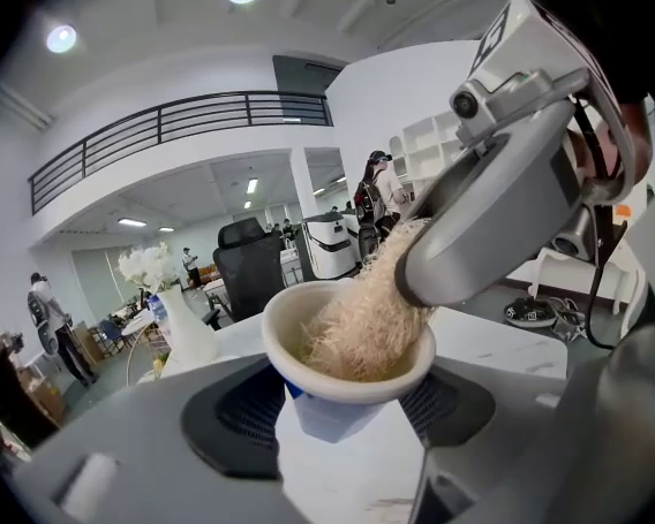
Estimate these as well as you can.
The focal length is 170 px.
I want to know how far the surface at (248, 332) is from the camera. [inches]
Somewhere near 18.3 inches.
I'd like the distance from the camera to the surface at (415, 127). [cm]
It's roughly 156.1 centimeters from the lens.
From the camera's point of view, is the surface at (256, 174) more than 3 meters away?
Yes
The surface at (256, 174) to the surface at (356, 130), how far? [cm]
It comes to 245.6 centimeters.
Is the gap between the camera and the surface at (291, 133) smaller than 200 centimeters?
No
